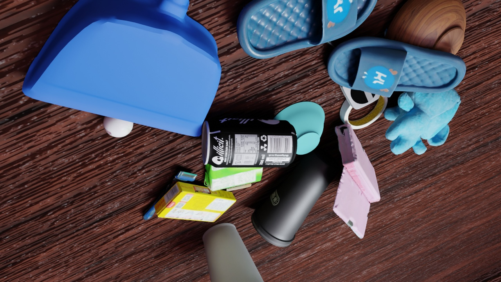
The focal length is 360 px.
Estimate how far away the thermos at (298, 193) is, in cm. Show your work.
Edge pixels: (329, 158), (262, 237)
Actual span parallel to the image plane ≈ 21.9 cm
Span in pixels = √((329 - 262)² + (237 - 158)²) = 104 px
Depth = focal length · actual span / span in pixels = 360 · 21.9 / 104 = 75.8 cm
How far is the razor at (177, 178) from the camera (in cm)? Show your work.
Edge pixels: (143, 218), (194, 173)
Actual span parallel to the image plane ≈ 12.7 cm
Span in pixels = √((194 - 143)² + (218 - 173)²) = 68 px
Depth = focal length · actual span / span in pixels = 360 · 12.7 / 68 = 67.2 cm
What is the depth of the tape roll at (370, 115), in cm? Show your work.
Edge pixels: (339, 113), (385, 108)
Actual span parallel to the image plane ≈ 8.9 cm
Span in pixels = √((385 - 339)² + (113 - 108)²) = 46 px
Depth = focal length · actual span / span in pixels = 360 · 8.9 / 46 = 69.7 cm
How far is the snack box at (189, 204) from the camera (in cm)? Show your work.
Edge pixels: (160, 198), (232, 205)
Actual span parallel to the image plane ≈ 13.9 cm
Span in pixels = √((232 - 160)² + (205 - 198)²) = 72 px
Depth = focal length · actual span / span in pixels = 360 · 13.9 / 72 = 69.5 cm
